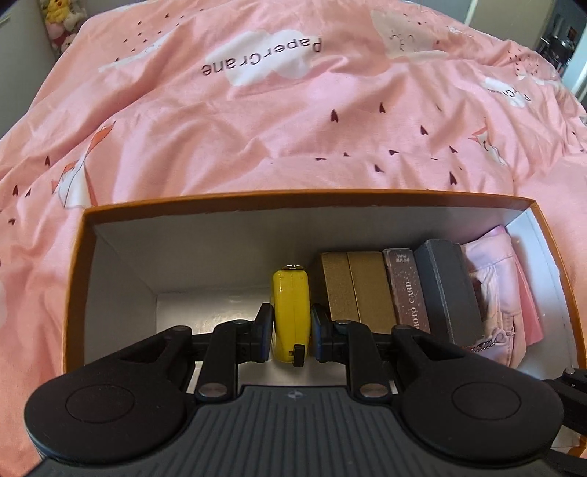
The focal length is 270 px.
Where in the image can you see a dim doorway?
(557,44)

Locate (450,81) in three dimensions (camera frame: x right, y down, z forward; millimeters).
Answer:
(294, -309, 385)

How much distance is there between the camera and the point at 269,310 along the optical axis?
0.447ft

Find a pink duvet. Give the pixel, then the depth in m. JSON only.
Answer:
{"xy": [293, 121], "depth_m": 0.281}

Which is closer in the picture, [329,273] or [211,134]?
[329,273]

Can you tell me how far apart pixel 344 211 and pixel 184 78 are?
1.102 ft

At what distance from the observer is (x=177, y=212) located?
114 millimetres

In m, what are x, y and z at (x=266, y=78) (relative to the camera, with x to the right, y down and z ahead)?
(-0.037, -0.221, 0.314)

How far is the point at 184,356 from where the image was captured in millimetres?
82

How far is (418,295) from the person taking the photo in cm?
16.9

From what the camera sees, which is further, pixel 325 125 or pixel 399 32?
pixel 399 32

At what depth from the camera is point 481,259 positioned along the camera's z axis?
0.164 metres

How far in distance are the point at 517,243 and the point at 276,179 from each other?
222 millimetres

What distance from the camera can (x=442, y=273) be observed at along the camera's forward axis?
161 mm

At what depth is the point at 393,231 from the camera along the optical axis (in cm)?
16.3

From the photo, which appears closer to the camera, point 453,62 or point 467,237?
point 467,237

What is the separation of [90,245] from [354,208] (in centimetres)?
13.2

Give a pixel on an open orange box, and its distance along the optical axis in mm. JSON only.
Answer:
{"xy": [256, 196], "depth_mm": 116}

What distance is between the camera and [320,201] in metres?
0.126

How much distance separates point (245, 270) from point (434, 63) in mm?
563
